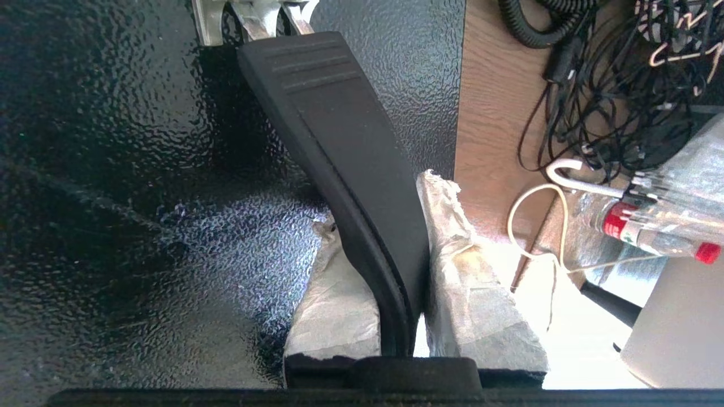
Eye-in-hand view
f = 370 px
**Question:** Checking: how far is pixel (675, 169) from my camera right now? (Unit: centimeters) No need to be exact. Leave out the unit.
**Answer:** 50

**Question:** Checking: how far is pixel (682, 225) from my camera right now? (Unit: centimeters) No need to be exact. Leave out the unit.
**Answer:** 51

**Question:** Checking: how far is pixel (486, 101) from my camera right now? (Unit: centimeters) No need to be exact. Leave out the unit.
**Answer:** 53

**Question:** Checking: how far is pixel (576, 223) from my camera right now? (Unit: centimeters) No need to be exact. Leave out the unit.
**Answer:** 75

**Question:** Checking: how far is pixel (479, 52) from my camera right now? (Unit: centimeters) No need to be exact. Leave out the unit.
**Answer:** 48

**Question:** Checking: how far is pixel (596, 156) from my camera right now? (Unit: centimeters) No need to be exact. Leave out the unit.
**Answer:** 67

